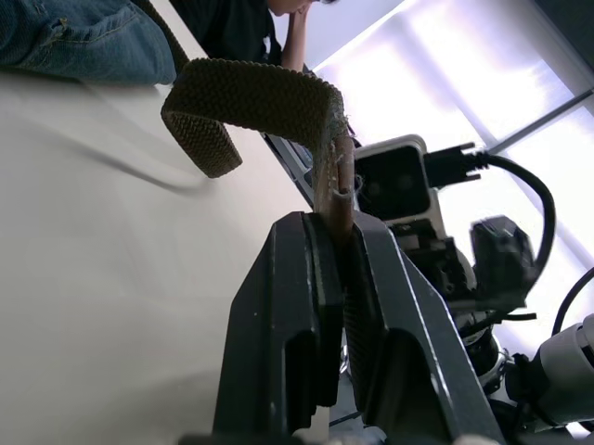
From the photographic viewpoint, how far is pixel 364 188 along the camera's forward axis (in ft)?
0.727

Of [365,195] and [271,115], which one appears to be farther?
[365,195]

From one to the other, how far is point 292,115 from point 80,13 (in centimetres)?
18.5

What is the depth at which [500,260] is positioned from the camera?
0.559 feet

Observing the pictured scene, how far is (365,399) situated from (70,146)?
187 mm

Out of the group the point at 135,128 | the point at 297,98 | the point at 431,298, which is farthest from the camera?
the point at 135,128

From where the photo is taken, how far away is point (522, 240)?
0.572 ft

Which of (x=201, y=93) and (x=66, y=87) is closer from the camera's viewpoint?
(x=201, y=93)

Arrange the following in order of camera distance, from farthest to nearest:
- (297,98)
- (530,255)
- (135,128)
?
(135,128), (530,255), (297,98)

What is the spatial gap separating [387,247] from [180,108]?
0.079 m

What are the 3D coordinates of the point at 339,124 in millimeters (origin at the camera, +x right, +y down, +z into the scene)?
(11, -23, 87)

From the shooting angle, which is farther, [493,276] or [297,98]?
[493,276]

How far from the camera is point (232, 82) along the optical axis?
0.348 feet

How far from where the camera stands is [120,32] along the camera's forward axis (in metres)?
0.244

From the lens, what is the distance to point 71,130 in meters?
0.192

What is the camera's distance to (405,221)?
213mm

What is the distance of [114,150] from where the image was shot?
0.707 feet

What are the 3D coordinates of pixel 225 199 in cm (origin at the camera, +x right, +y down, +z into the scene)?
(-5.9, -1.8, 31.5)

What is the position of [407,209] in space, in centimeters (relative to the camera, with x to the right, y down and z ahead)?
(6.7, -0.7, 21.5)

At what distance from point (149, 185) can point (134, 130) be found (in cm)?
5.2

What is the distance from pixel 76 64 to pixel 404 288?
0.717 ft

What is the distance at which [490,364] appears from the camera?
0.973 ft
